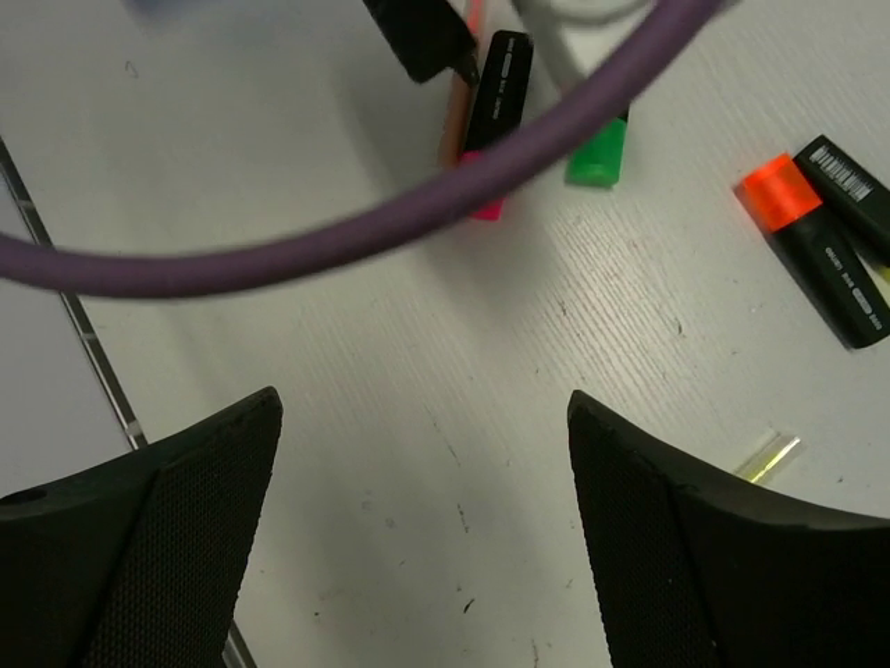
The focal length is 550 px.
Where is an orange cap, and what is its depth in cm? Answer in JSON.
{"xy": [780, 195], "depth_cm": 27.2}
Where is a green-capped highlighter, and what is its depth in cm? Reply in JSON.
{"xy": [594, 166], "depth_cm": 28.3}
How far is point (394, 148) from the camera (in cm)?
31.2
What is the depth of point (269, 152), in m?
0.321
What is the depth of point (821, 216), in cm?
26.9
